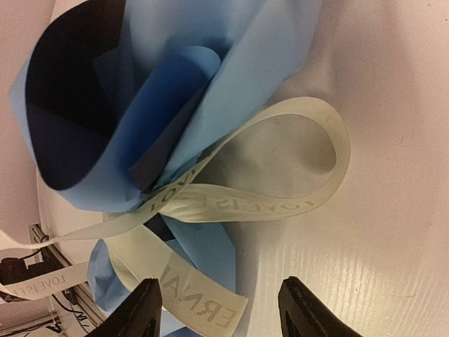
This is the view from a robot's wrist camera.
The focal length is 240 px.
Where is the long cream-white printed ribbon at x=183, y=200 vertically relative to where my hand is pointing, in the wrist camera image in centimeters? Answer in a sentence.
Answer: In the tool frame, the up-or-down offset from the tool line to the long cream-white printed ribbon at x=183, y=200 is 1.4 centimetres up.
How far does the hand have to reach forward to get level with the long cream-white printed ribbon at x=183, y=200 in centimeters? Answer in a sentence.
Answer: The forward offset of the long cream-white printed ribbon at x=183, y=200 from the gripper's fingertips along the gripper's pointing direction is 4.8 centimetres.
The long cream-white printed ribbon at x=183, y=200 on the left side of the tool?
Answer: Yes
